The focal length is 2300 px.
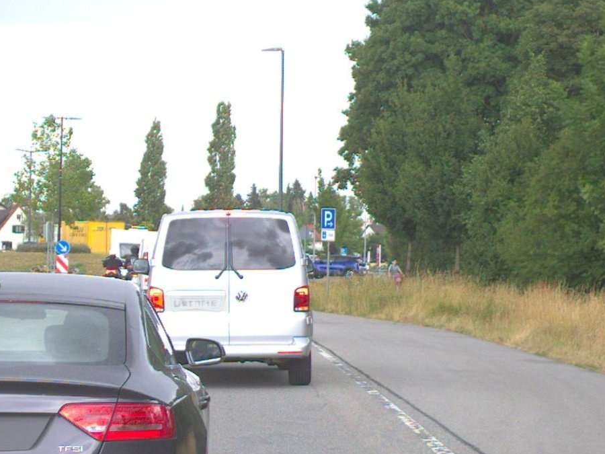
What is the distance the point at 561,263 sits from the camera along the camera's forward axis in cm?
5527

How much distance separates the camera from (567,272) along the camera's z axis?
5356cm

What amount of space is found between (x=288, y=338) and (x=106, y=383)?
1623 cm

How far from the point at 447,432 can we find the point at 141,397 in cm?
1092

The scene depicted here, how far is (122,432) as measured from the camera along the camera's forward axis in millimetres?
8638

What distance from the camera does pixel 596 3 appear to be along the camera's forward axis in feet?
244

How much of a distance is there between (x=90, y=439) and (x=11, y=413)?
1.02 ft

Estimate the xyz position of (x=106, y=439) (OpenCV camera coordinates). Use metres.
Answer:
(-0.73, 0.79, 8.57)

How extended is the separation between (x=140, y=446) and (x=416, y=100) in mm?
71773

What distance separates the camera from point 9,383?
865cm

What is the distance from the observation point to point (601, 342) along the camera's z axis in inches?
1517

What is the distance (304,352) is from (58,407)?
16.4 meters

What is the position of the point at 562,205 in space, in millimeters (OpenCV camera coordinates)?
(6137, -509, 54614)

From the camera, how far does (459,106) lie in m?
74.5

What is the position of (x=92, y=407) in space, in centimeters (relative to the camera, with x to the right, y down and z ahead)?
(-79, 68, 866)

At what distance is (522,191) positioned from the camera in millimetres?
64142

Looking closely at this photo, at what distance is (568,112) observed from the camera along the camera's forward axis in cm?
6691

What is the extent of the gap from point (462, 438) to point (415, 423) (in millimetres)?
1657
